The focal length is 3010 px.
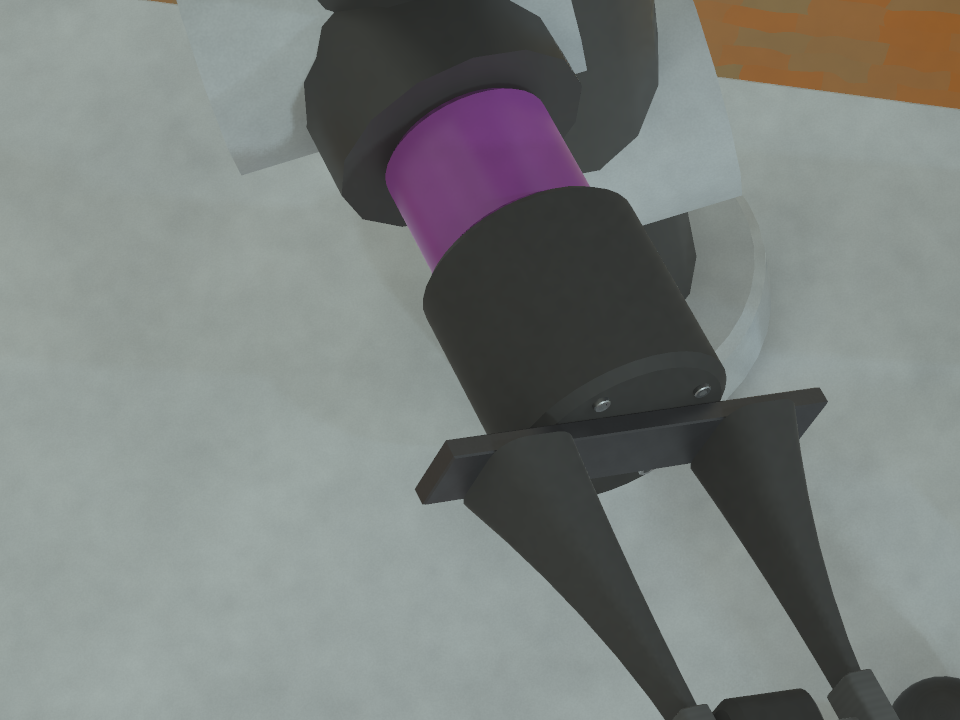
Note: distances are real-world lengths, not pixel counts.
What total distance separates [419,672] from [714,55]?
102.9 cm

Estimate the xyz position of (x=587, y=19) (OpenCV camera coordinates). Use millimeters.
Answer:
(33, -105, 927)

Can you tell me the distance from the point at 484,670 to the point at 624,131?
234 mm

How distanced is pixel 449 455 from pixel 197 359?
0.483m

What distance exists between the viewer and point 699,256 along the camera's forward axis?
1.190m

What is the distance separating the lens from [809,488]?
1170 mm

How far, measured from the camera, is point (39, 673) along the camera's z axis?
3.890 feet

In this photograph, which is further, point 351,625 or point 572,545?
point 351,625

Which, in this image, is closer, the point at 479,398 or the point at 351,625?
the point at 479,398

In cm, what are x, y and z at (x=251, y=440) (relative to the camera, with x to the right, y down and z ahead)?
(-9.3, 3.3, 122.3)

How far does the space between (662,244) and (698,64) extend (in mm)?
106

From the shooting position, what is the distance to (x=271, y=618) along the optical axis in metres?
1.181

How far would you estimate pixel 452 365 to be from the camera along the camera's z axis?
83.4 centimetres

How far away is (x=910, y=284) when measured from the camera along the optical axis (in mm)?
1208

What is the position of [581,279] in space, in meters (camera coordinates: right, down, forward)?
(0.027, -0.022, 0.807)

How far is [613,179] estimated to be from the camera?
1.062 m

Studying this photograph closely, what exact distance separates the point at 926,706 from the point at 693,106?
229mm

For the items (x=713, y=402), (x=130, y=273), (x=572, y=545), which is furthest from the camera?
(x=130, y=273)

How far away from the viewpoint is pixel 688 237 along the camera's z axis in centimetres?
116.8

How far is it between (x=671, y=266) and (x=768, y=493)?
0.348 metres

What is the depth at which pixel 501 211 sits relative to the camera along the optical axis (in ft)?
2.690

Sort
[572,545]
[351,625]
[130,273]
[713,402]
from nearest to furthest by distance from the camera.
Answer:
[572,545] < [713,402] < [351,625] < [130,273]

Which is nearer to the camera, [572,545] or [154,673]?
[572,545]
